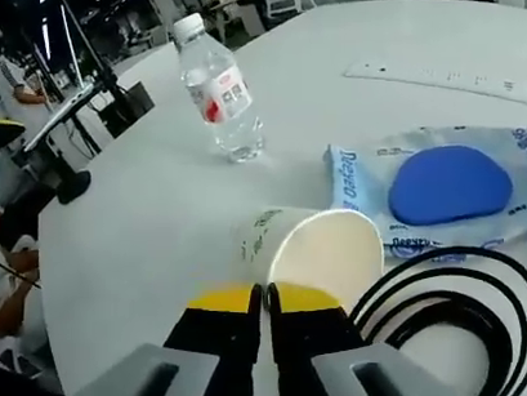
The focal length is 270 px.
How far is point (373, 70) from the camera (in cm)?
40.5
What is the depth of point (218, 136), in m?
0.315
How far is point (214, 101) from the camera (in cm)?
27.5
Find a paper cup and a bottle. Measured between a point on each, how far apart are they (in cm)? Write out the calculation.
Paper cup: pixel (329, 252), depth ≈ 13.4 cm
Bottle: pixel (211, 75), depth ≈ 26.4 cm
Gap in the image plane ≈ 15.8 cm
Depth gap = 26.4 − 13.4 = 13.0 cm
Total distance = √(gap in the image plane² + depth gap²) = √(15.8² + 13.0²) = 20.5 cm
